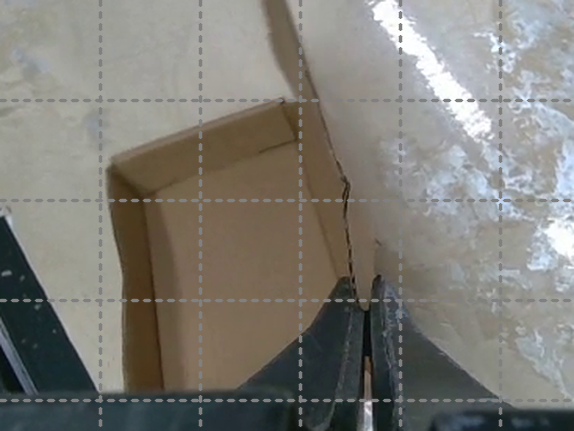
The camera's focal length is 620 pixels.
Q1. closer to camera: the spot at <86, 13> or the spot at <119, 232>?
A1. The spot at <119, 232> is in front.

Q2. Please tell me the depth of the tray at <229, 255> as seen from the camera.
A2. It's about 269 millimetres away.

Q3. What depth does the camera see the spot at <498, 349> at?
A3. Roughly 250 millimetres.

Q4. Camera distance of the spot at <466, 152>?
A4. It's 266 millimetres away.

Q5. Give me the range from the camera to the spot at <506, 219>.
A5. Estimated at 256 millimetres.

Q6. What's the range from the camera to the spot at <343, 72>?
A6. Close to 292 millimetres.

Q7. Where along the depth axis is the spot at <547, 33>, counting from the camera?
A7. I'd say 260 millimetres.

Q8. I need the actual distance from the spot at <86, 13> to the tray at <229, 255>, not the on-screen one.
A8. It comes to 171 millimetres.

